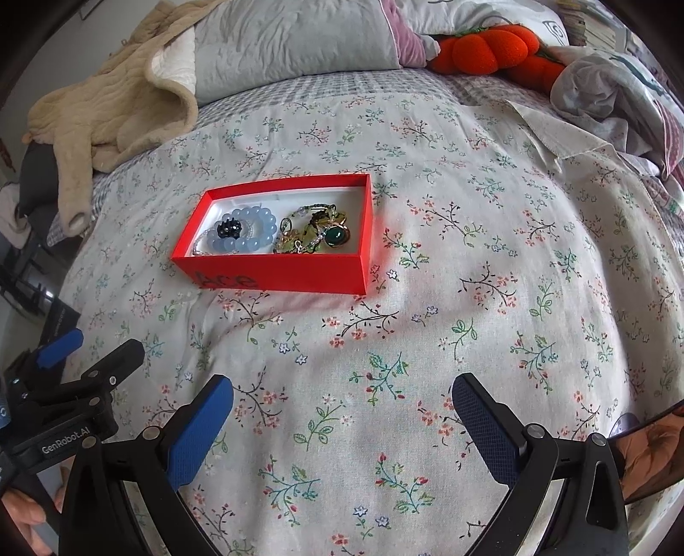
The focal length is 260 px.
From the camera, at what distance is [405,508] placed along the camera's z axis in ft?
0.447

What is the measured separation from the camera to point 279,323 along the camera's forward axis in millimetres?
212

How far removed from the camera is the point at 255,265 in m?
0.200

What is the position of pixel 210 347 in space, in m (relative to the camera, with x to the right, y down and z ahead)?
(-0.122, 0.043, 0.218)

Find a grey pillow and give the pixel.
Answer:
[295,43]

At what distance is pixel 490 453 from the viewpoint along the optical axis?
0.068m

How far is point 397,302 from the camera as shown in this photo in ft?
0.710

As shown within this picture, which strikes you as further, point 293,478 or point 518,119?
point 518,119

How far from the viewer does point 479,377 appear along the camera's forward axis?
0.576ft

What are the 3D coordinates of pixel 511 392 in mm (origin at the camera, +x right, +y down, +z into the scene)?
(127, 69, 162)

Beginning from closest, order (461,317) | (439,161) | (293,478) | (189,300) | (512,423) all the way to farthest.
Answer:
(512,423) → (293,478) → (461,317) → (189,300) → (439,161)

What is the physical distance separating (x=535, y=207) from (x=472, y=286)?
5.83 inches

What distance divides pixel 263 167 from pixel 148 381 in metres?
0.331

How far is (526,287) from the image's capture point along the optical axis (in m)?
0.193

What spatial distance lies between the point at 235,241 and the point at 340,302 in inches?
4.17

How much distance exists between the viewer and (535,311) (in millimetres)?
185

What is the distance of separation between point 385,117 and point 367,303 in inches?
12.81

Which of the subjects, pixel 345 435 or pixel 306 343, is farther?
pixel 306 343
